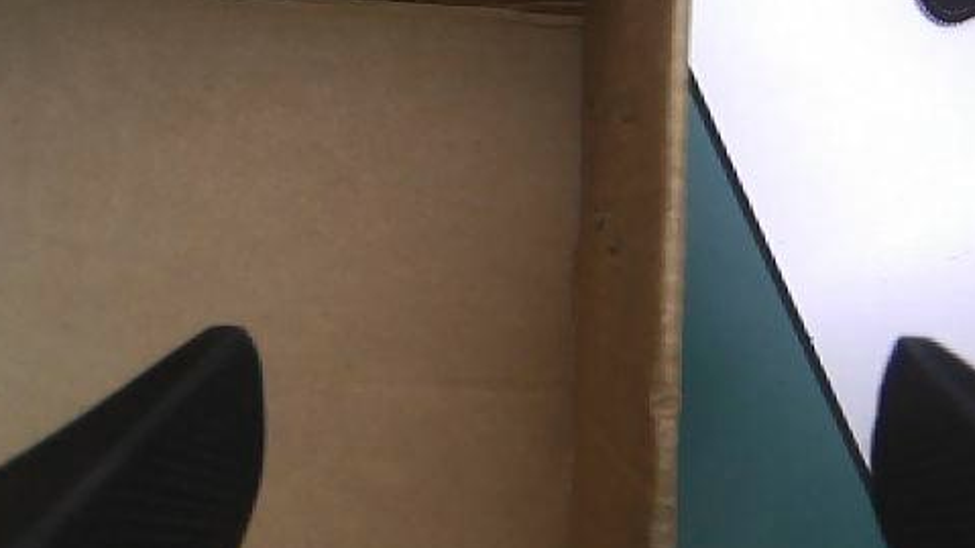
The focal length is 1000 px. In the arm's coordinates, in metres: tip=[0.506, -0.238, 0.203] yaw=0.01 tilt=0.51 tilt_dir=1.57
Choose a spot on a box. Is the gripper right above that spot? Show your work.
Box: pixel (302, 62)
Spot straight below the gripper: (556, 343)
Offset right in the image ≈ -0.067 m
Offset up in the image ≈ 0.070 m
Image right, in the arm's axes = (cos(yaw), sin(yaw)) = (cos(0.01), sin(0.01)) = (1.000, 0.010)
Image up, in the arm's axes = (-sin(yaw), cos(yaw)) = (-0.010, 1.000)
Move = offset right × image right + offset up × image up = -0.067 × (1.000, 0.010) + 0.070 × (-0.010, 1.000) = (-0.068, 0.069) m
New position = tip + move = (0.506, -0.238) + (-0.068, 0.069) = (0.438, -0.169) m
Distance to move = √((-0.068)² + 0.069²) = 0.097 m
Lined up (within 0.02 m)? 0.097 ≥ 0.02, so no
